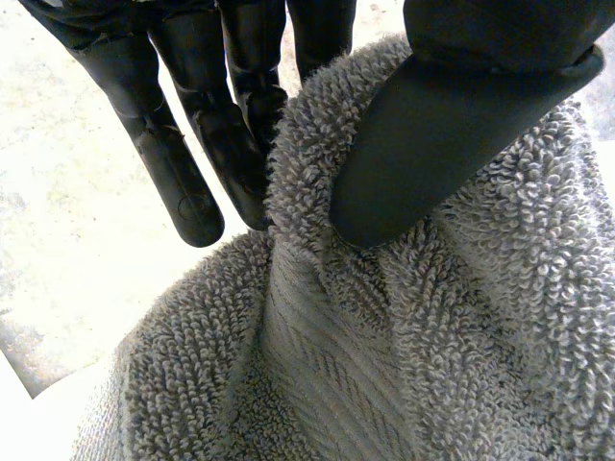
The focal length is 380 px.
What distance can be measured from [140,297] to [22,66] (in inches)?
14.91

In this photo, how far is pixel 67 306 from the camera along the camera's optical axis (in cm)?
59.7

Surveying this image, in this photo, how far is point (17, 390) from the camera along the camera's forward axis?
22.18 inches

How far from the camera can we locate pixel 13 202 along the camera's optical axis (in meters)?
0.55

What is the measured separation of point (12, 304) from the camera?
0.57m

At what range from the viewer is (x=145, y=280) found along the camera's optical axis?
62.5 centimetres

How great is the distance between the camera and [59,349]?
0.60m

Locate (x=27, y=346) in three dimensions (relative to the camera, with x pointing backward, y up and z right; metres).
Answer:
(-0.589, -0.178, -0.443)

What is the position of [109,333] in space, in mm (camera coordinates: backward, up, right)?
(-621, -166, -331)

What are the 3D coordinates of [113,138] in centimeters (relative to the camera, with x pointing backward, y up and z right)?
(-57.9, 14.7, -30.1)

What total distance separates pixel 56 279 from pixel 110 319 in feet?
0.34

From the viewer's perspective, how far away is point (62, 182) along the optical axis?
0.57 meters

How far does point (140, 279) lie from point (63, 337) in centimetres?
15.0

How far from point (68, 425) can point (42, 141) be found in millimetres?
397

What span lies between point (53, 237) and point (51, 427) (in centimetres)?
27.0

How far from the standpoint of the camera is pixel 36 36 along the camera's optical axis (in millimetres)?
531

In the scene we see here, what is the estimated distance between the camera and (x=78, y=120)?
0.56m

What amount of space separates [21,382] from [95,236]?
25.5 centimetres
